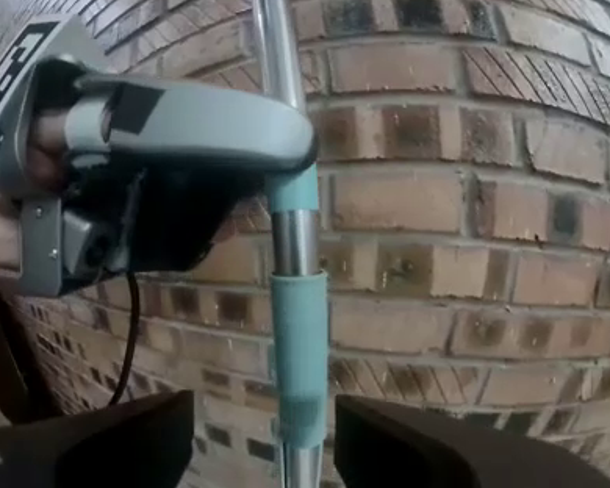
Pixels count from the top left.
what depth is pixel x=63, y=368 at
about 44.0 cm

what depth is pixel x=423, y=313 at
about 21.2 cm

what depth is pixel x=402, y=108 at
about 19.5 cm

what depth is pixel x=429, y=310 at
about 21.0 cm

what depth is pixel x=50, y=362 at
about 46.9 cm

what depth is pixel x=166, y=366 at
about 29.9 cm

